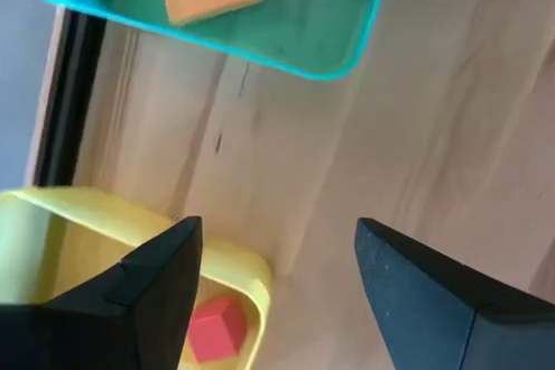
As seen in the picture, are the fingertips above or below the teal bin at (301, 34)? Below
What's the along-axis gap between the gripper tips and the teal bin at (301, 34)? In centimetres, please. 14.9 cm
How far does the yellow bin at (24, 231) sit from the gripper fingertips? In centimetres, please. 23.3 cm
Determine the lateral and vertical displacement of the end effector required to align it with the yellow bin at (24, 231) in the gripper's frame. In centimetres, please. Left: 17.6 cm / down: 7.4 cm
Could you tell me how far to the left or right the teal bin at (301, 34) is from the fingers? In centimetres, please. Right: 2.0 cm
